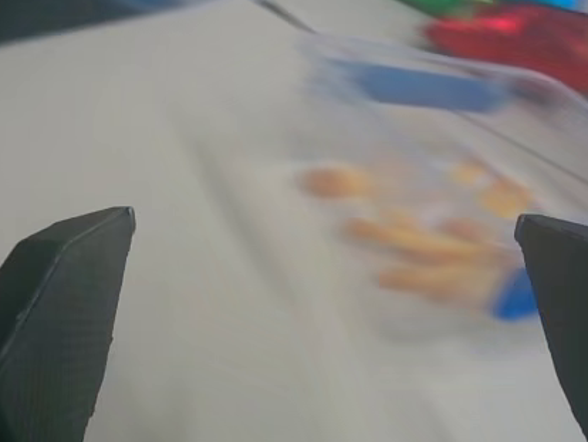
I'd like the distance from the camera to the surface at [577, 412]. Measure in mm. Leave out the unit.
81

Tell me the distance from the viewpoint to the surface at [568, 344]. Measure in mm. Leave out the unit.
84

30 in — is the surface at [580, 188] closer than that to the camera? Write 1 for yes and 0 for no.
1

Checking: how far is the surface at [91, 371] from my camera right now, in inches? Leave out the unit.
3.1

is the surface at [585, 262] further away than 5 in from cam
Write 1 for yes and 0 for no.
0

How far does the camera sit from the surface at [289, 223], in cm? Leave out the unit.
24.6

